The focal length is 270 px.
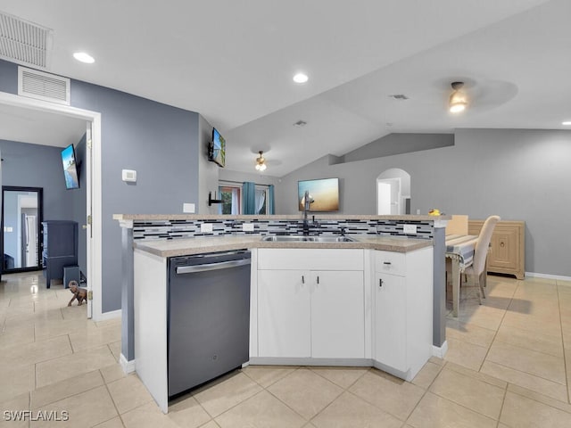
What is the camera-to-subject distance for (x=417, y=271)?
1.78m

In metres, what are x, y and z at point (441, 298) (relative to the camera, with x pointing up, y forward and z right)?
(-0.62, 1.98, 1.14)

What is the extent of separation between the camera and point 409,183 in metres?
6.29

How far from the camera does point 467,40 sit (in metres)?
2.35

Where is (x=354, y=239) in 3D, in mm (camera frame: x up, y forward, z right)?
(-195, 2076, 530)

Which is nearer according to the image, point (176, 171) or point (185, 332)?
point (185, 332)

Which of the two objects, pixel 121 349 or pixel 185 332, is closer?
pixel 185 332

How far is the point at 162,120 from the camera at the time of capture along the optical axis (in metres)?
3.16

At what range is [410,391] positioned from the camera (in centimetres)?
160

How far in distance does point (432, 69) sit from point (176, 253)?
327 cm

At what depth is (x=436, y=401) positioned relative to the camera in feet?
5.00

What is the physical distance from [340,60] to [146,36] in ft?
5.08

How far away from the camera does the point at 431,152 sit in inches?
219

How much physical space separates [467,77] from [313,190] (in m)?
4.69

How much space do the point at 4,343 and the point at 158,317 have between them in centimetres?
181

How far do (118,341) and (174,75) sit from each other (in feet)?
7.96

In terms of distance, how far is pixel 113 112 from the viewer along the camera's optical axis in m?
2.81

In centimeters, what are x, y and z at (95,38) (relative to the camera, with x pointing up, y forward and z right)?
(130, 201, -141)

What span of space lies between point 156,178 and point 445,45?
10.6 feet

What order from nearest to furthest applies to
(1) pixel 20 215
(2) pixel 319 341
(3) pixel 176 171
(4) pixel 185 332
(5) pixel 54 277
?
1. (4) pixel 185 332
2. (2) pixel 319 341
3. (3) pixel 176 171
4. (5) pixel 54 277
5. (1) pixel 20 215

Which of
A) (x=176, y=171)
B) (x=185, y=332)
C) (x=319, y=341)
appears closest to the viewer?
(x=185, y=332)

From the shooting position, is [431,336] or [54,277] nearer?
[431,336]

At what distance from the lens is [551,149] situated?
4.27 metres
